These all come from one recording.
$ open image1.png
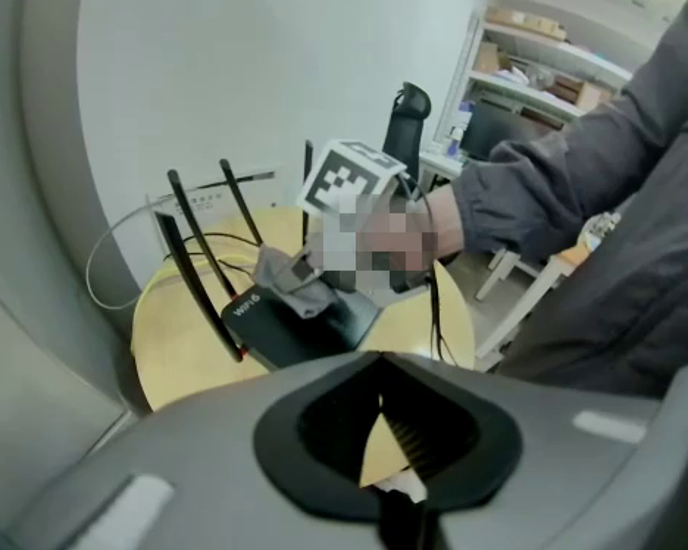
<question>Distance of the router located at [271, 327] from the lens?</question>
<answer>about 278 millimeters</answer>
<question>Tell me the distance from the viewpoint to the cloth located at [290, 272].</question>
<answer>about 243 millimeters</answer>
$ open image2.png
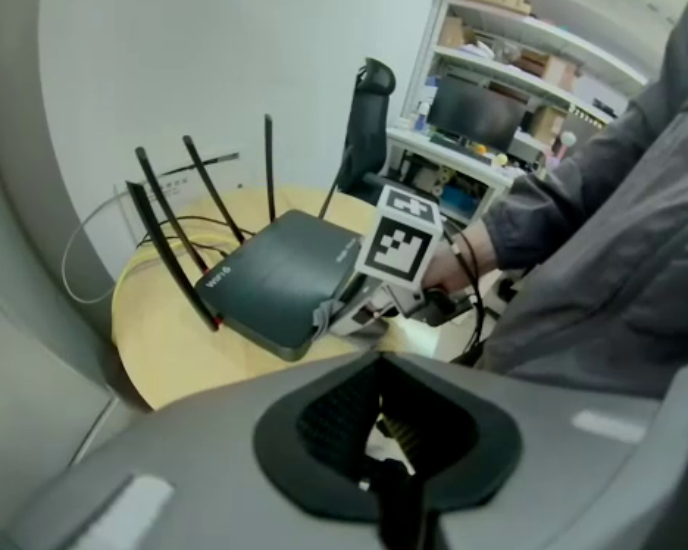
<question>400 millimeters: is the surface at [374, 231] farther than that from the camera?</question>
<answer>no</answer>
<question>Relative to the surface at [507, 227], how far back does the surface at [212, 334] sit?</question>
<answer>about 100 millimeters</answer>
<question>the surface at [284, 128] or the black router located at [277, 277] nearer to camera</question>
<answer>the black router located at [277, 277]</answer>
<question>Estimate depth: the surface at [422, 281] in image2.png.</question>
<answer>about 228 millimeters</answer>
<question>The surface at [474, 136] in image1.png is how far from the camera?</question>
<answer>about 1158 millimeters</answer>
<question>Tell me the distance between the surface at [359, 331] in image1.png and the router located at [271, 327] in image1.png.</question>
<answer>about 113 millimeters</answer>
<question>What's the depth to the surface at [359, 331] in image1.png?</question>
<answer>about 292 millimeters</answer>
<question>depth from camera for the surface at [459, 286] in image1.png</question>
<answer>about 1525 millimeters</answer>
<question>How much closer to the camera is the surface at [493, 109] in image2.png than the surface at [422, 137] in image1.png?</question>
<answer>389 millimeters</answer>
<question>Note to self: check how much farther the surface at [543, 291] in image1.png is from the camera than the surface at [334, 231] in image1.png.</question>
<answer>about 515 millimeters</answer>
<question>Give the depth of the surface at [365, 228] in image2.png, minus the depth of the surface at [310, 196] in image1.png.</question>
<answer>318 millimeters</answer>
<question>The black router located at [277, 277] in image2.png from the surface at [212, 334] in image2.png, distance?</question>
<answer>about 119 millimeters</answer>
